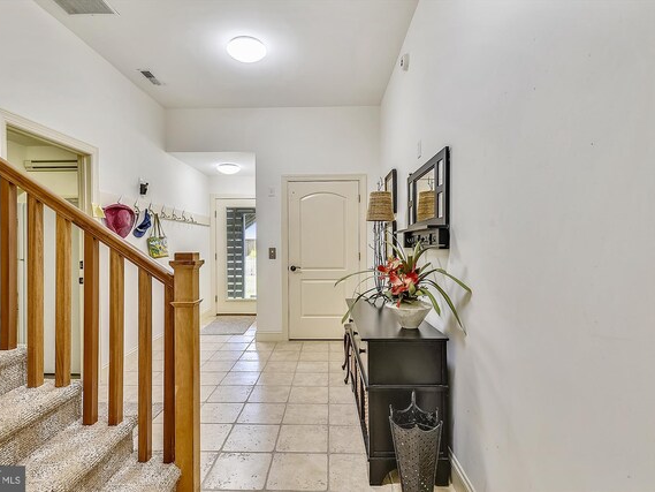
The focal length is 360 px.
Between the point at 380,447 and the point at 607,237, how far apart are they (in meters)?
1.43

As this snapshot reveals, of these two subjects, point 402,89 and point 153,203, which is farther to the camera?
point 153,203

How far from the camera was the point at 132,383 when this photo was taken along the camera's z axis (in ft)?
9.83

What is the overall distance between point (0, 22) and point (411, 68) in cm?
259

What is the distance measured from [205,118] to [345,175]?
1792 millimetres

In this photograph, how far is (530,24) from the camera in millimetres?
1116

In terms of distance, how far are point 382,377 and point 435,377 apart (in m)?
0.25

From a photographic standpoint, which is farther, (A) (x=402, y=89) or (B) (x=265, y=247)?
(B) (x=265, y=247)

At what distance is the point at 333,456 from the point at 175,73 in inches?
133

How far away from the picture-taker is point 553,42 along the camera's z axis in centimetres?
101

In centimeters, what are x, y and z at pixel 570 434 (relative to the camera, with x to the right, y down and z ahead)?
(64, 50, 98)

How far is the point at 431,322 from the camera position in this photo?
7.27 ft

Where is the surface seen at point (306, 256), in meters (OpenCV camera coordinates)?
(-0.25, 0.12, 4.25)

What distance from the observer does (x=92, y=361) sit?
4.96 ft

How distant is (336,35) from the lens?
274 cm

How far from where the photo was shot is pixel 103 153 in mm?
3022

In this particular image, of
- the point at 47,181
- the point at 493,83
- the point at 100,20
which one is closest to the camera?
the point at 493,83

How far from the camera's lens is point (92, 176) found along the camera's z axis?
2889mm

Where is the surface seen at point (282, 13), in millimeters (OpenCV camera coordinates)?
(-311, -1593, 2457)

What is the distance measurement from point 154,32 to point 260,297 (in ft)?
9.09

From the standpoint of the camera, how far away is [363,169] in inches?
166

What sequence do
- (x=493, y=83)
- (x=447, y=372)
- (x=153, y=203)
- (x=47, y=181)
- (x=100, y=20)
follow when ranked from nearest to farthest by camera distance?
1. (x=493, y=83)
2. (x=447, y=372)
3. (x=100, y=20)
4. (x=47, y=181)
5. (x=153, y=203)
